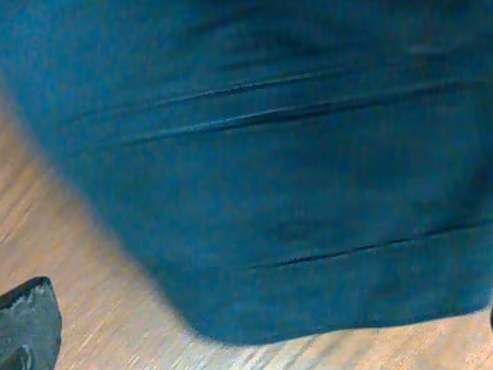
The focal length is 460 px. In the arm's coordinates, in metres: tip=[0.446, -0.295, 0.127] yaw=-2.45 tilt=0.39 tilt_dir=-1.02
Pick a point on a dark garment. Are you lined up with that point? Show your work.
Dark garment: pixel (332, 122)
Where the gripper would land: (264, 207)
Gap right in the picture ≈ 0.027 m
Gap up in the picture ≈ 0.034 m
Picture right, in the arm's axes = (cos(yaw), sin(yaw)) = (cos(-2.45), sin(-2.45)) = (-0.770, -0.638)
Picture up, in the arm's axes = (-sin(yaw), cos(yaw)) = (0.638, -0.770)
Move = gap right × picture right + gap up × picture up = 0.027 × (-0.770, -0.638) + 0.034 × (0.638, -0.770) = (0.001, -0.043) m
New position = tip + move = (0.446, -0.295) + (0.001, -0.043) = (0.447, -0.338) m
Length of the move = √(0.001² + (-0.043)²) = 0.043 m
Lined up (within 0.02 m)? 0.043 ≥ 0.02, so no
